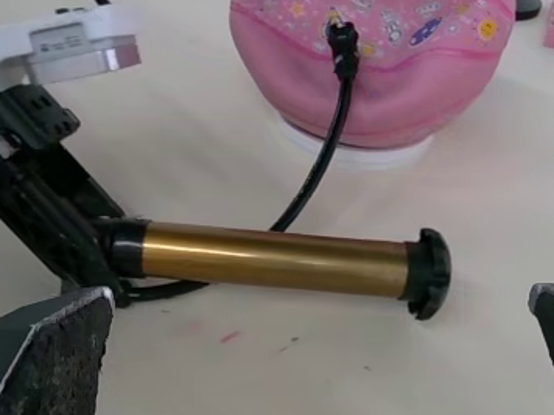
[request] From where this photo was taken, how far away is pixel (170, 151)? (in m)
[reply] 0.396
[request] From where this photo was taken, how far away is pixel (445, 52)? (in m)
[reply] 0.358
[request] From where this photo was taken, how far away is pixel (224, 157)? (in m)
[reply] 0.397
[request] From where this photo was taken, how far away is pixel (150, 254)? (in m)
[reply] 0.288
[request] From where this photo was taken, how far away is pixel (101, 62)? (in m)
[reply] 0.253
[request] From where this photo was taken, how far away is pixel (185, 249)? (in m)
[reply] 0.290
